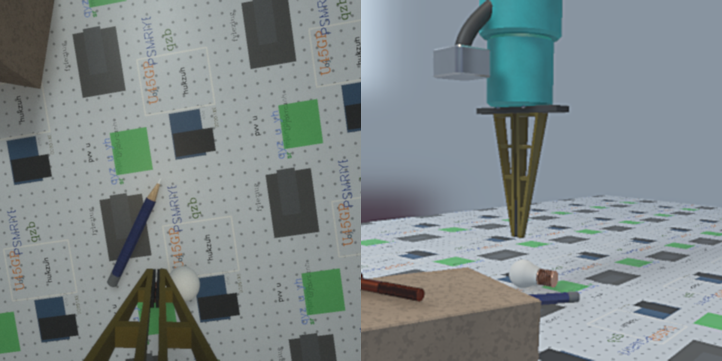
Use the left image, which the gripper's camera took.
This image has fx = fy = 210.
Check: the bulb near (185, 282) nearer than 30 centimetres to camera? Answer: yes
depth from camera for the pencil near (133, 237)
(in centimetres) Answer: approx. 18.3 centimetres
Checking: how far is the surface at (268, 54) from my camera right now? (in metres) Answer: approx. 0.198 metres
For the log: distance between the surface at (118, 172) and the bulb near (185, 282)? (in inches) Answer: approx. 4.5 inches
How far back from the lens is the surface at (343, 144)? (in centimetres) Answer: approx. 20.6 centimetres
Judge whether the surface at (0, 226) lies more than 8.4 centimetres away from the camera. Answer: yes
